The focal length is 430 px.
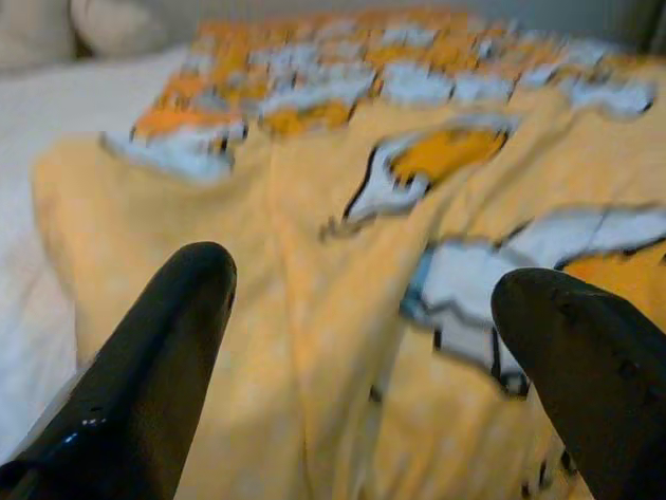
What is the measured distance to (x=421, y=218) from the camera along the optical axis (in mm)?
324

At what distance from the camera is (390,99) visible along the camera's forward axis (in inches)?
23.11

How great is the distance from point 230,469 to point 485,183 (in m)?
0.29

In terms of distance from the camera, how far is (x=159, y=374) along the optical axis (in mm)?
63

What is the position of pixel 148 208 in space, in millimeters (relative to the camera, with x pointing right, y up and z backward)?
(-127, 28, -293)

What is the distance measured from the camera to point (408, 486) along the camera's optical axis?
24.5 centimetres

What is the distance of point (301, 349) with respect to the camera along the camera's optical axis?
24.0 cm

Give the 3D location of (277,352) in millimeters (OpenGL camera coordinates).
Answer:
(-31, -57, -239)

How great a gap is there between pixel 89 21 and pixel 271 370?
113.0 centimetres

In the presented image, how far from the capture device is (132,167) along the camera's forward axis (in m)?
0.33

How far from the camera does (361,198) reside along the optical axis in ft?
1.18

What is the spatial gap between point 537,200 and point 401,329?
0.17 meters

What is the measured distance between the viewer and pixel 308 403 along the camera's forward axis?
22.4 cm

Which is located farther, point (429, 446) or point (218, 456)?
point (429, 446)

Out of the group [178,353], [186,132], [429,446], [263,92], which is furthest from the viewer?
[263,92]

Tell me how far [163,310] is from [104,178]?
0.892 ft

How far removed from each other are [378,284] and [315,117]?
338 millimetres

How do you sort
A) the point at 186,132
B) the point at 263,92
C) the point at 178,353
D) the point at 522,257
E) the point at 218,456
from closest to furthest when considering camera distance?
the point at 178,353
the point at 218,456
the point at 522,257
the point at 186,132
the point at 263,92

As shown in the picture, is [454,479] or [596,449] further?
[454,479]

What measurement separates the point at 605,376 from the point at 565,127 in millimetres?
446

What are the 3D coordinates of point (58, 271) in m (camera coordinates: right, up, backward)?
(-0.174, -0.014, -0.269)

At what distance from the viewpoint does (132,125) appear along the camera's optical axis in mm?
618

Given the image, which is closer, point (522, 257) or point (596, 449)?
point (596, 449)
